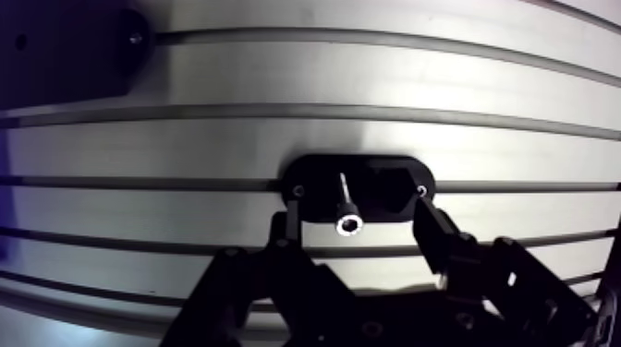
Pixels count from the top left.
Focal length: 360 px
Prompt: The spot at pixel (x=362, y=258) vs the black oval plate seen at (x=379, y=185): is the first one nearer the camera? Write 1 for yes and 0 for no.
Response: 0

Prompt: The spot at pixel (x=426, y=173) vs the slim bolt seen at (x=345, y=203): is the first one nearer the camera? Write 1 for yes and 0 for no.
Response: 0

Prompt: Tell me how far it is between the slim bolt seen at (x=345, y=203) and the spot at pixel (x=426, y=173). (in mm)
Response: around 70mm

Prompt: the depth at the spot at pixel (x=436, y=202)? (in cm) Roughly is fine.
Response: around 24cm

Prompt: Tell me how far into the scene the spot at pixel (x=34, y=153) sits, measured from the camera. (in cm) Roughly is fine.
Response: around 23cm

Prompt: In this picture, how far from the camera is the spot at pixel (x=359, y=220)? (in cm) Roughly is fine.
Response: around 19cm

